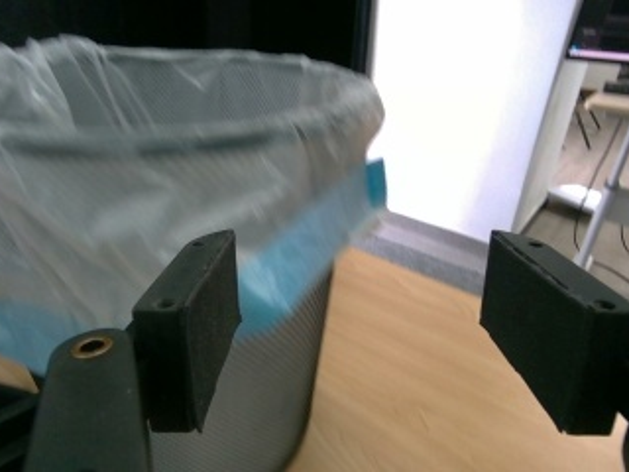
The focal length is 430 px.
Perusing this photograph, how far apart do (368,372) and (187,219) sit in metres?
0.321

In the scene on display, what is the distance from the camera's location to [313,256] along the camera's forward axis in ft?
0.533

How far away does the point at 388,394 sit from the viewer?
15.47 inches

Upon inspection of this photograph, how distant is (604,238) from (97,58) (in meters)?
2.308

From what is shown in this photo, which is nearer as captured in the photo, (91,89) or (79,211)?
(79,211)

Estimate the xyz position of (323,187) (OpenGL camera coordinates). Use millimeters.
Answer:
(4, 20, -179)

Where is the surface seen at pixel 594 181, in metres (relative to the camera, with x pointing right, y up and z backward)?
(1.744, 0.336, -2.603)

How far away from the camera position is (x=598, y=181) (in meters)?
2.597

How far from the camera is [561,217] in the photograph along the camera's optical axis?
2208mm

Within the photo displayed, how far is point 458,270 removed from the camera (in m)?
1.731

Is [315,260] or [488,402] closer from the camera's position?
[315,260]

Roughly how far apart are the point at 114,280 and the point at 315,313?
0.150m

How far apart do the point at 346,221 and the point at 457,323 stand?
34.1 centimetres

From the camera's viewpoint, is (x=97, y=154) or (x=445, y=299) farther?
(x=445, y=299)

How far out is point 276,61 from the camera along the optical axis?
12.72 inches

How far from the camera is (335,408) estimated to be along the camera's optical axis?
378 millimetres

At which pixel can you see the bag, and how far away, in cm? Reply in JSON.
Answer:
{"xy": [107, 166], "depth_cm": 14.0}

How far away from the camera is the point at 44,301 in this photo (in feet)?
0.589
